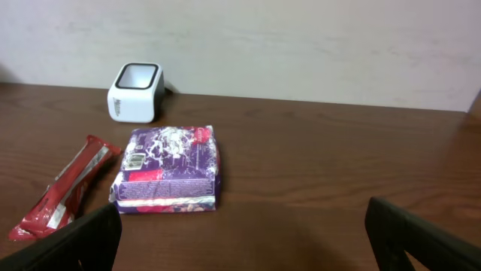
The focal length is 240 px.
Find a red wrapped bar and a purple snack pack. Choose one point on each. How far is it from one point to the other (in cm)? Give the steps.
Red wrapped bar: pixel (64, 189), depth ~ 26.8 cm
Purple snack pack: pixel (169, 167), depth ~ 28.1 cm
Gap across the image ~ 11.6 cm
Depth gap = 28.1 - 26.8 = 1.3 cm
Total distance = sqrt(gap across the image**2 + depth gap**2) = sqrt(11.6**2 + 1.3**2) = 11.7 cm
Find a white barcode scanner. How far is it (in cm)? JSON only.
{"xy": [136, 92], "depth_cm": 45.3}
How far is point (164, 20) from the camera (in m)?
0.530
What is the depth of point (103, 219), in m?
0.083
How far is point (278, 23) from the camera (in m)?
0.521
